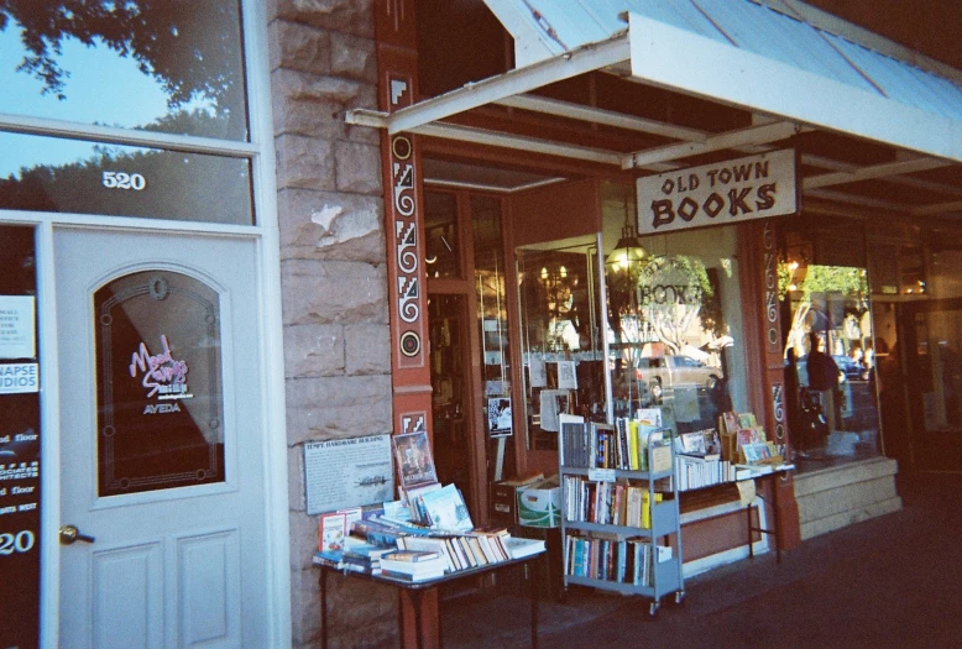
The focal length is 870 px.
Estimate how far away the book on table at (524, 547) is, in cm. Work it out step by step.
Edges: (503, 545), (546, 548)
Actual size ≈ 22.7 cm
Apparent size = √((546 - 503)² + (548 - 545)²) = 43 px
Distance from the camera = focal length × actual size / apparent size = 870 × 22.7 / 43 = 459.3 cm
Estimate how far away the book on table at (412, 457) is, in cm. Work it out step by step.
Edges: (409, 433), (420, 487)
Actual size ≈ 32.9 cm
Apparent size = √((420 - 409)² + (487 - 433)²) = 55 px
Distance from the camera = focal length × actual size / apparent size = 870 × 32.9 / 55 = 520.4 cm
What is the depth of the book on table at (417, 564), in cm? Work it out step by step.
Edges: (379, 566), (446, 566)
Actual size ≈ 31.7 cm
Apparent size = 446 - 379 = 67 px
Distance from the camera = focal length × actual size / apparent size = 870 × 31.7 / 67 = 411.6 cm
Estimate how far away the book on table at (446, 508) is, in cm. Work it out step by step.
Edges: (441, 486), (458, 533)
Actual size ≈ 27.3 cm
Apparent size = √((458 - 441)² + (533 - 486)²) = 50 px
Distance from the camera = focal length × actual size / apparent size = 870 × 27.3 / 50 = 475.0 cm
